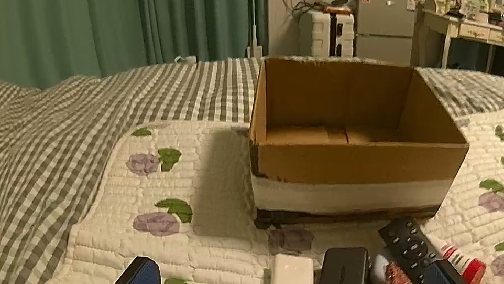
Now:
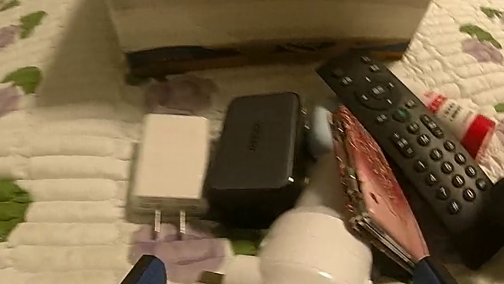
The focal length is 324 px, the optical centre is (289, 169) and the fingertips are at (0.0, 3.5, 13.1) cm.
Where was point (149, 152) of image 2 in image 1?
[279, 277]
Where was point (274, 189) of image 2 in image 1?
out of view
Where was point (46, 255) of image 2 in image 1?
out of view
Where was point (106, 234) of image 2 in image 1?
out of view
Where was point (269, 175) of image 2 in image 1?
out of view
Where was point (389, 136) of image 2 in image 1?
[417, 276]
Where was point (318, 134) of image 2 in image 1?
[377, 273]
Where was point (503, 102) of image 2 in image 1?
[502, 241]
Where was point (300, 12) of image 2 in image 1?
[370, 196]
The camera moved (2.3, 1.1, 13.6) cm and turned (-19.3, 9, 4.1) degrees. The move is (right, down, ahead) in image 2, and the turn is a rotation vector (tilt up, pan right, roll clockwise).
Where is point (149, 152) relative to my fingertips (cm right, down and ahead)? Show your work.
In image 1: (279, 277)
Lens distortion: too large to triangulate
Depth by eye ≈ 15.8 cm
Right of the camera ≈ -7.3 cm
Down from the camera ≈ -0.9 cm
From the fingertips = (right, down, depth) - fingertips = (-7.3, -0.9, 15.8) - (0.0, 3.5, 13.1) = (-7.3, -4.4, 2.7) cm
Between the fingers? no
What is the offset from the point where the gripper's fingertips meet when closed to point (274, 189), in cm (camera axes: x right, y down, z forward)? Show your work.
In image 1: out of view, so can't triangulate
Depth by eye ≈ 14.3 cm
Right of the camera = (x - centre x) * depth / focal length = (274 - 289) * 14.3 / 324 = -0.7 cm
Down from the camera = (y - centre y) * depth / focal length = (189 - 169) * 14.3 / 324 = 0.9 cm
From the fingertips = (right, down, depth) - fingertips = (-0.7, 0.9, 14.3) - (0.0, 3.5, 13.1) = (-0.7, -2.6, 1.2) cm
Between the fingers? no
